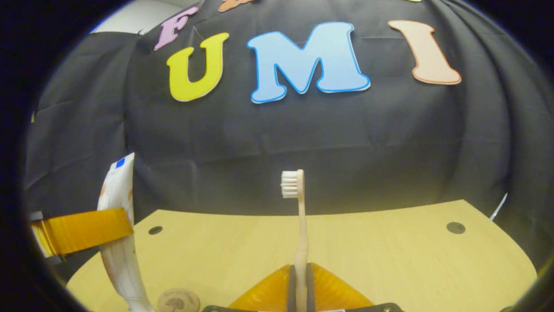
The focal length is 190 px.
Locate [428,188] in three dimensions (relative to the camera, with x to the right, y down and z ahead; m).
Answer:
(0.441, 0.093, 0.404)

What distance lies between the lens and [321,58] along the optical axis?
46.4cm

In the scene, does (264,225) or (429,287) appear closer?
(429,287)

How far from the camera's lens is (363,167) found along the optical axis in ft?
1.54

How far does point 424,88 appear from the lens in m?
0.37

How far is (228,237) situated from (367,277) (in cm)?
32.8

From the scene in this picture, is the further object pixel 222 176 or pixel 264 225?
pixel 222 176

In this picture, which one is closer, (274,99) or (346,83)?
(346,83)

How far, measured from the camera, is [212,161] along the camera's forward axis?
631 millimetres

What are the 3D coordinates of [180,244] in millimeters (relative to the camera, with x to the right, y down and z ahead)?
(-254, 239, 372)

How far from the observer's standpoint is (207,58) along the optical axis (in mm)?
590

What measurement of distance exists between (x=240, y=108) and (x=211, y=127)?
0.13 meters

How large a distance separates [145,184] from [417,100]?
3.674 feet

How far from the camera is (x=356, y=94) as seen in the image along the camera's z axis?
1.469 ft

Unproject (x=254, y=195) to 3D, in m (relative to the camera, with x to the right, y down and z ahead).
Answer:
(-0.077, 0.146, 0.597)

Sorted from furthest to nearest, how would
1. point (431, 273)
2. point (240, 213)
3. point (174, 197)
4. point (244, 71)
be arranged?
point (174, 197) → point (240, 213) → point (244, 71) → point (431, 273)

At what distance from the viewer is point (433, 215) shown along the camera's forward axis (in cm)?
33.2

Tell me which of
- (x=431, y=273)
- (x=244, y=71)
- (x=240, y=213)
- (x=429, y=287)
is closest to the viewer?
(x=429, y=287)

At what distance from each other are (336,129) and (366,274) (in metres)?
0.40

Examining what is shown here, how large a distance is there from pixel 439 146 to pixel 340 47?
436 mm

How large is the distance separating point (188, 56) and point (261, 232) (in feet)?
2.63

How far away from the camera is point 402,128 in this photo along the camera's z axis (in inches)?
16.28

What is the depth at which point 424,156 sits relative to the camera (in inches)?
15.75
